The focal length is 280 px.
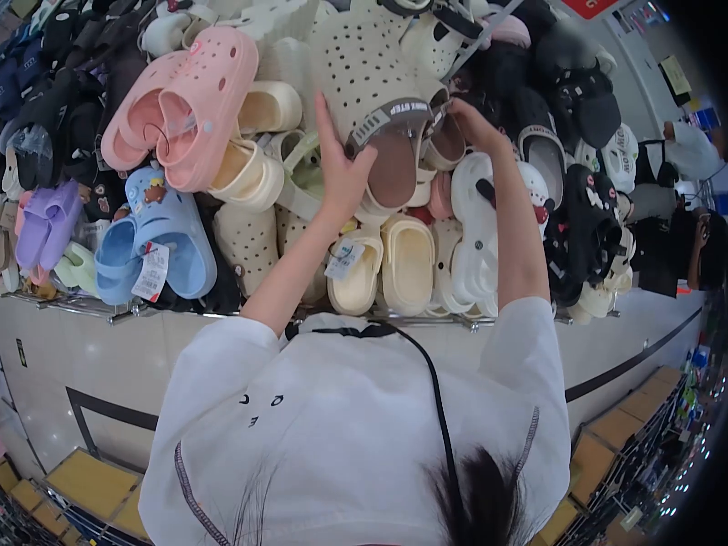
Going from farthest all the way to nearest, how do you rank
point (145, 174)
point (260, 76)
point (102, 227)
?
point (102, 227)
point (260, 76)
point (145, 174)

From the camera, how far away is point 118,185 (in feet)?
1.226

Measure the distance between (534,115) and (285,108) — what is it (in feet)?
1.583

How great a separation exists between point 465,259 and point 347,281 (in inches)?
8.81

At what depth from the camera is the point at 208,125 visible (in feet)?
0.907

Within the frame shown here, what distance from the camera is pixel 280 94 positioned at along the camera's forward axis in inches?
13.22

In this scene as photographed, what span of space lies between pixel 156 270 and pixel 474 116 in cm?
52.7

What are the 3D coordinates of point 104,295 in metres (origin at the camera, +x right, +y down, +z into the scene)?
(-0.410, 0.036, 0.302)

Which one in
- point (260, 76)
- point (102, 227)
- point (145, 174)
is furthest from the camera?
point (102, 227)

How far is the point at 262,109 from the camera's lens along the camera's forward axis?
38.9 centimetres

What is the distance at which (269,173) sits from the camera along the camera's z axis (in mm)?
350

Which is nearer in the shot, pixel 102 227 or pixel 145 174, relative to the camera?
pixel 145 174

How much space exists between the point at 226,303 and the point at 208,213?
20.2cm

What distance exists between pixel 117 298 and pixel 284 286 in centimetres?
29.4

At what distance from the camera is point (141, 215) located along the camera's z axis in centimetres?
31.6

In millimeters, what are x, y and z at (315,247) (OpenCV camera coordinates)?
(-56, -29, 320)

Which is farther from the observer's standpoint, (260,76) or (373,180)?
(260,76)

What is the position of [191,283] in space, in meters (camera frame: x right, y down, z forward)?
(-0.262, 0.016, 0.370)

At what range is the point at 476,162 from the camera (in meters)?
0.437

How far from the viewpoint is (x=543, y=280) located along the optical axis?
0.959 feet

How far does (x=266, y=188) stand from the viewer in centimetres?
35.1

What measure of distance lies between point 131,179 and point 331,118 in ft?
1.142
